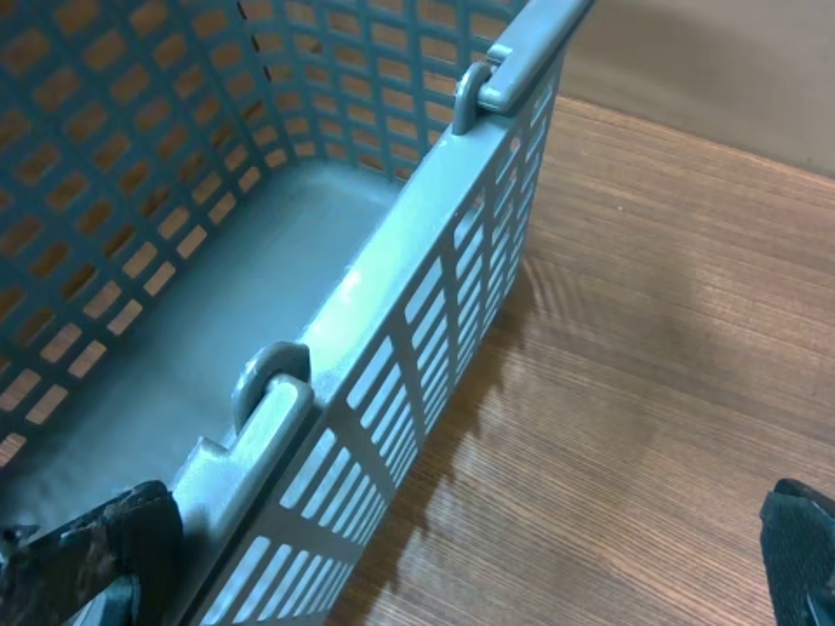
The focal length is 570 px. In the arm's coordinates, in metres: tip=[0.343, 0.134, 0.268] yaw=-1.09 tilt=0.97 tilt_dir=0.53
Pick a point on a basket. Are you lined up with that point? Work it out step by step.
Basket: pixel (138, 122)
Where the gripper would land if lowered straight down: (502, 597)
Error right in the image: about -0.225 m
Error up in the image: about 0.259 m
Image right, in the arm's axes = (cos(yaw), sin(yaw)) = (cos(-1.09), sin(-1.09)) = (0.462, -0.887)
Image up, in the arm's axes = (-sin(yaw), cos(yaw)) = (0.887, 0.462)
Move = error right * image right + error up * image up = -0.225 * (0.462, -0.887) + 0.259 * (0.887, 0.462) = (0.126, 0.319) m
Target = tip + move = (0.343, 0.134) + (0.126, 0.319) = (0.469, 0.453) m
Length of the move = sqrt(0.126^2 + 0.319^2) = 0.343 m
Lined up (within 0.02 m)? 0.343 >= 0.02, so no
